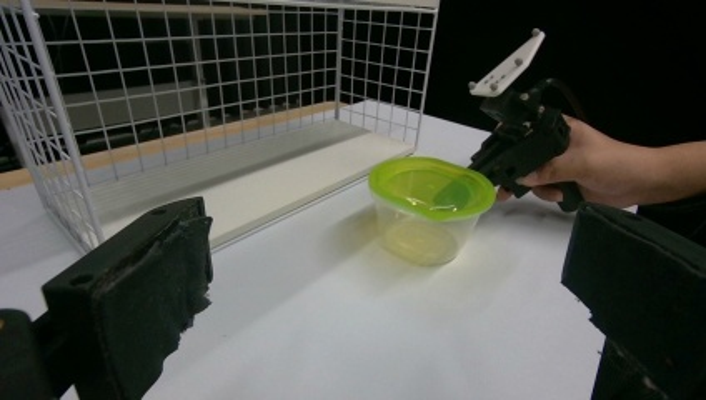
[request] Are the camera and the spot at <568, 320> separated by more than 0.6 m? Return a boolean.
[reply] false
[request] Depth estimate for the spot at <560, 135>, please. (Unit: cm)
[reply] Around 31.6 cm.
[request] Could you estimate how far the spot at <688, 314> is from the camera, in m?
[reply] Looks like 0.061 m.
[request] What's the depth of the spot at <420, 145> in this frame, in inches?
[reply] It's about 21.5 in away.
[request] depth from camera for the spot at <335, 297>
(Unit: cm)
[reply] The depth is 26.3 cm.
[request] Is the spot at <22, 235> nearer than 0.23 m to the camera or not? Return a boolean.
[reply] false
